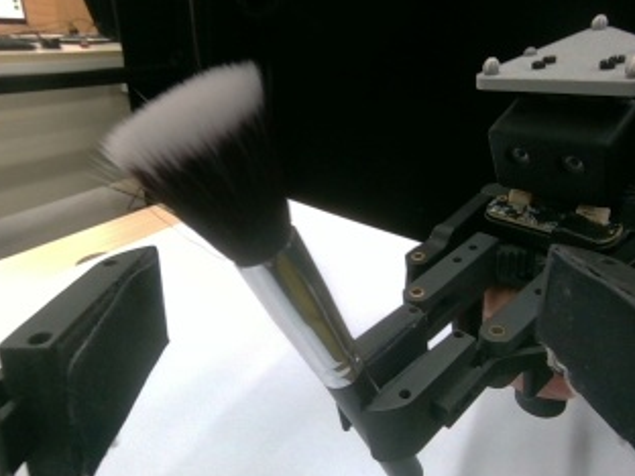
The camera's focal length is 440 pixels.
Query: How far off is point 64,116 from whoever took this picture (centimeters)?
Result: 146.8
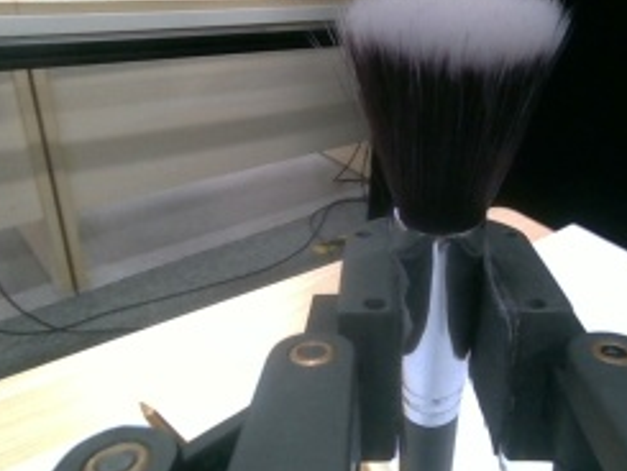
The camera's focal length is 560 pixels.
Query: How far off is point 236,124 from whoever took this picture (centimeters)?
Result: 160.0
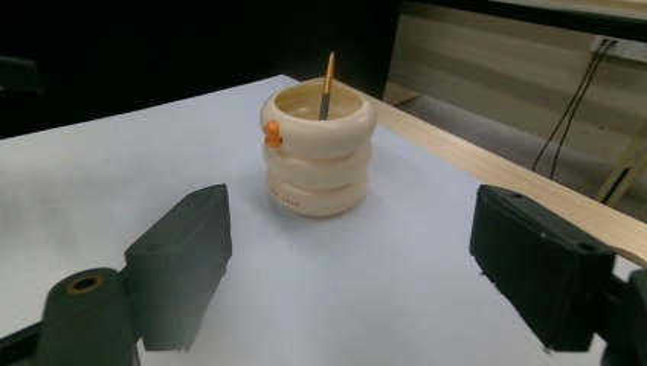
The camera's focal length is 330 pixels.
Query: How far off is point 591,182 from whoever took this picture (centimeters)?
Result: 126.1
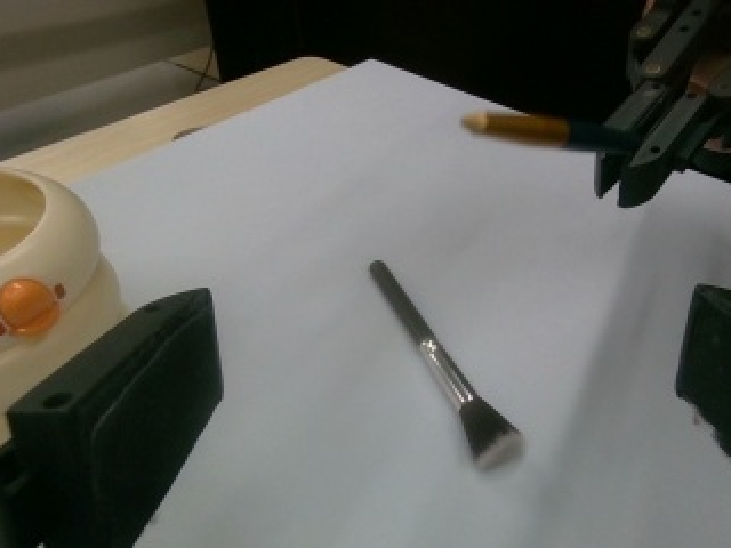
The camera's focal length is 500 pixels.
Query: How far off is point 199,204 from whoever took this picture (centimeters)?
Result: 37.5
